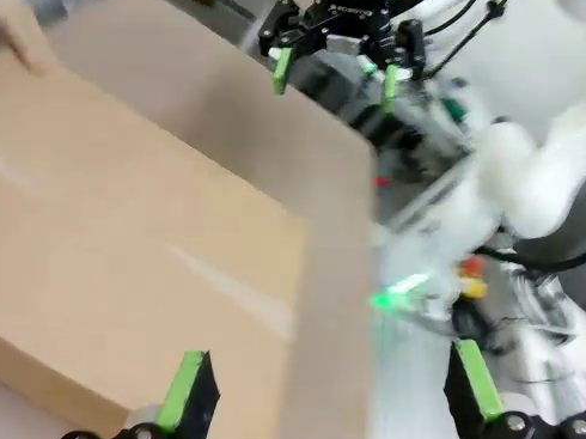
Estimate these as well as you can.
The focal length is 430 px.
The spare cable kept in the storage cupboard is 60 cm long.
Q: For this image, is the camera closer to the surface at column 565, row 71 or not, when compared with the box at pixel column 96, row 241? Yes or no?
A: no
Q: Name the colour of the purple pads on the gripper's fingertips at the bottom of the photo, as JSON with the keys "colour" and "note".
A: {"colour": "green", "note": "The pads are green, not purple."}
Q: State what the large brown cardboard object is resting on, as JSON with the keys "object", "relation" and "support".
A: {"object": "brown cardboard object", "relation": "on", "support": "pale table-like surface"}
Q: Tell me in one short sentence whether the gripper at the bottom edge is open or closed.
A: The gripper is open.
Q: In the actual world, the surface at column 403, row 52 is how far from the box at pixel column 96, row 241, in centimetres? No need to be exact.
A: 29
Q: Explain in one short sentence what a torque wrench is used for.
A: A torque wrench is used to tighten a bolt or nut to a set torque.
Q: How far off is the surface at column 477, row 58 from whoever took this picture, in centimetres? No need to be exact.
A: 283
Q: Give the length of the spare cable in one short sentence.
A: The spare cable is 60 cm long.
